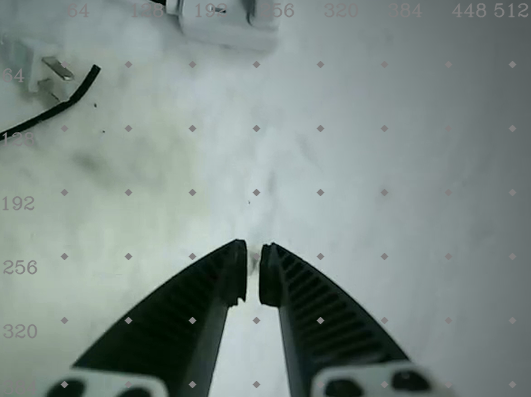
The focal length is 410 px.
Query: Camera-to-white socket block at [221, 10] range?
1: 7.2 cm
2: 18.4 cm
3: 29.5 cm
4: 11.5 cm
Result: 2
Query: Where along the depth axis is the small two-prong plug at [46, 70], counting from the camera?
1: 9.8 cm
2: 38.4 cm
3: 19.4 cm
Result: 3
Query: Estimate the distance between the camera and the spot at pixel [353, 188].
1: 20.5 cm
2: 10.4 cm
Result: 1
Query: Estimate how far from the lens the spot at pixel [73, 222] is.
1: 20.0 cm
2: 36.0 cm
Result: 1
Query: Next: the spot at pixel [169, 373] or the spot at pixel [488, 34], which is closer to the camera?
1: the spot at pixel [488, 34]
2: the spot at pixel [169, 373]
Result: 2
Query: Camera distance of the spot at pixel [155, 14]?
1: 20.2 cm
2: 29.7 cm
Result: 1
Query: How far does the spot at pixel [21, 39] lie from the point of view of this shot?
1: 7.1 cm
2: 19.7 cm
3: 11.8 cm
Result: 2
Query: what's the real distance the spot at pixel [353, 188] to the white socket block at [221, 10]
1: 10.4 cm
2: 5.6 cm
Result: 1
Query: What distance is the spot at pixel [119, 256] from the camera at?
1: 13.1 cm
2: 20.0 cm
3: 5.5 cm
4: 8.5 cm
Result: 2
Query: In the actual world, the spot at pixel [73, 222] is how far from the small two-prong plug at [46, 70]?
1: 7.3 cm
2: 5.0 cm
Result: 1
